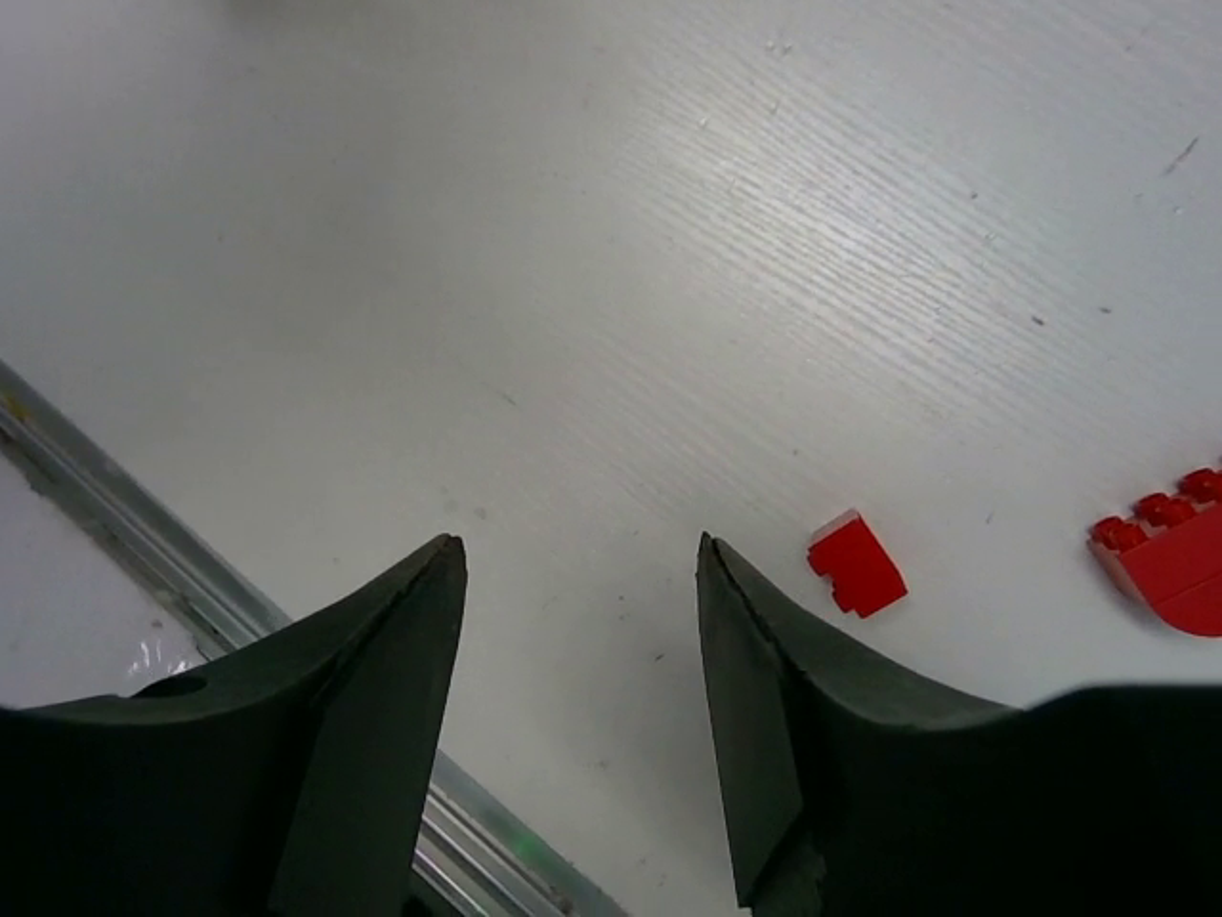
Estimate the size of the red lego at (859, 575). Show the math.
Physical span ≈ 3.6 cm
Edges: (825, 526), (881, 607)
Span in the image = √((881 − 825)² + (607 − 526)²) = 98 px
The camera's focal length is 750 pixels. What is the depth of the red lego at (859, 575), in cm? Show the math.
Distance from the camera = focal length × physical span ÷ span in the image = 750 × 3.6 ÷ 98 = 27.6 cm
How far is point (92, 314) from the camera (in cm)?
38.9
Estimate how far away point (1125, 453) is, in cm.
26.5
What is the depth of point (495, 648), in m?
0.339
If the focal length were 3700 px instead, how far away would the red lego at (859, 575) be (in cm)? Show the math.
Distance from the camera = focal length × physical span ÷ span in the image = 3700 × 3.6 ÷ 98 = 135.9 cm
